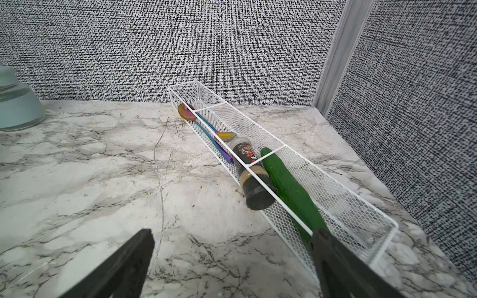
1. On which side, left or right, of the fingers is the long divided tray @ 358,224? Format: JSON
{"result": "right"}
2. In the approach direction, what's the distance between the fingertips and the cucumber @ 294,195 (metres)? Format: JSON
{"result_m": 0.097}
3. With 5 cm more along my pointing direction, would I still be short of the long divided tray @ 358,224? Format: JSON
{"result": true}
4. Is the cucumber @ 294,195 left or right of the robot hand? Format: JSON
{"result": "right"}
